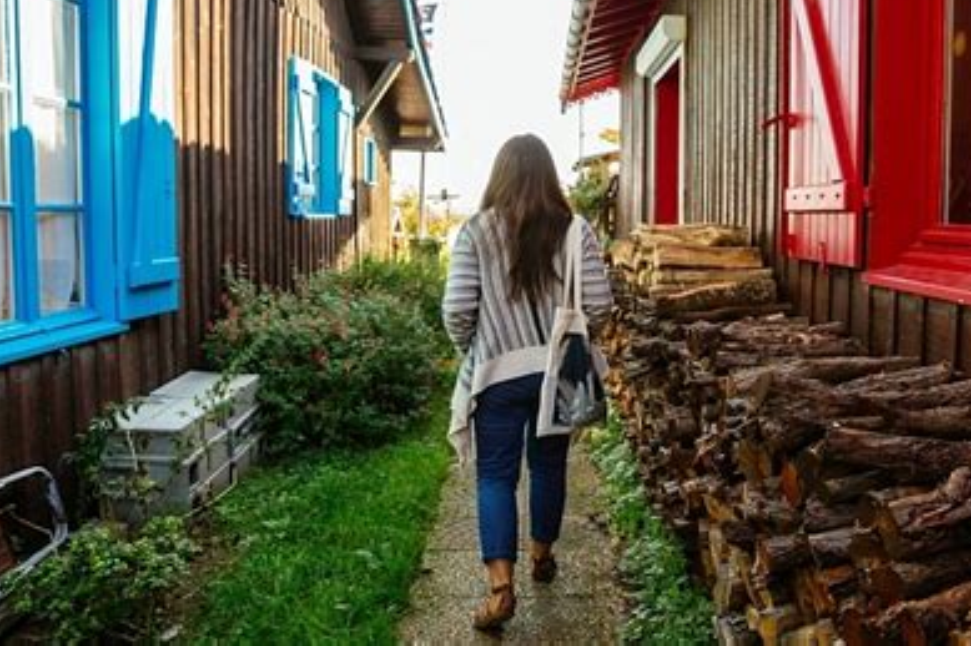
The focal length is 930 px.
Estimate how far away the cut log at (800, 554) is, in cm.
233.4
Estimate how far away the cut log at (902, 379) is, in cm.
258.7
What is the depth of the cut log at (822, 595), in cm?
217.6
